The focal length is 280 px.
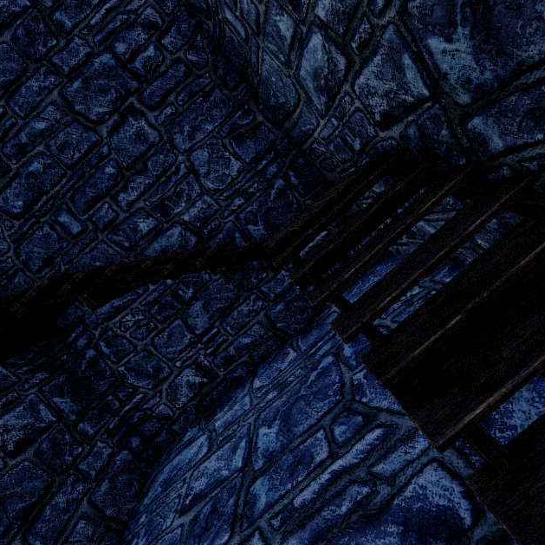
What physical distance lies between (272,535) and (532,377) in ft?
7.75

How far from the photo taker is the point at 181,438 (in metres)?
5.32

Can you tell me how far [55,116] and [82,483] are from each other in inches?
228

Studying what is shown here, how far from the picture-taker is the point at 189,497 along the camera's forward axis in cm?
362

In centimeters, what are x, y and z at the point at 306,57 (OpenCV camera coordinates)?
(37, -233, 301)

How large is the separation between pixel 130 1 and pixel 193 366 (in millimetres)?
6270

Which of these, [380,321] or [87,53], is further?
[87,53]

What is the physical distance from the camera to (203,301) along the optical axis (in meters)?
5.18

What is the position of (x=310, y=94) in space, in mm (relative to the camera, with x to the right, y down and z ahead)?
(478, -2232, 3485)

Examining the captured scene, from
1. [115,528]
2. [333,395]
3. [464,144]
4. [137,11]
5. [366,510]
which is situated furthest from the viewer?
[137,11]

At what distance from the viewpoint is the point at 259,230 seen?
200 inches

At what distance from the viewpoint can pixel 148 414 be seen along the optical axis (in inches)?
213

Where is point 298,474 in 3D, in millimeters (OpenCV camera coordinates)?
(248, 1936, 2661)

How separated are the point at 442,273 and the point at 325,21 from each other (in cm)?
304

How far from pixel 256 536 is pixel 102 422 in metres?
3.90

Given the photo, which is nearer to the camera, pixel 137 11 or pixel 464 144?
pixel 464 144

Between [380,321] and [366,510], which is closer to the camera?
[366,510]

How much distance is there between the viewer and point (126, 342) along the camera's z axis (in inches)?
204

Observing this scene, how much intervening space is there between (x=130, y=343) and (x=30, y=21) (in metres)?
5.51

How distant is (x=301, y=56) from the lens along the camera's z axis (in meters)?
3.07

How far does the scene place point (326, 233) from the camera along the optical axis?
16.9ft

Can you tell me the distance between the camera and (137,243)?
4.96 metres

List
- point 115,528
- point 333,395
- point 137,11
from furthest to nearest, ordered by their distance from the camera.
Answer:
point 137,11
point 115,528
point 333,395
